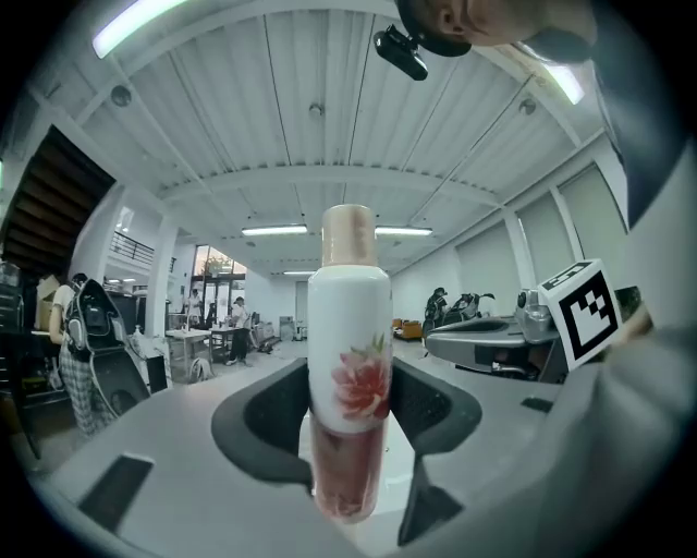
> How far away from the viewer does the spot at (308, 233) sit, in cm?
370.5 centimetres
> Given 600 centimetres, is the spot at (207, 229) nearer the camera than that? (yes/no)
Yes
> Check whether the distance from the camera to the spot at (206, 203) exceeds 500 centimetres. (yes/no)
No
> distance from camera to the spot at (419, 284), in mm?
5249 millimetres
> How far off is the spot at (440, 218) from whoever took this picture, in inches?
125.6 inches
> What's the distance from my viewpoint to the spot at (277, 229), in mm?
2733 millimetres
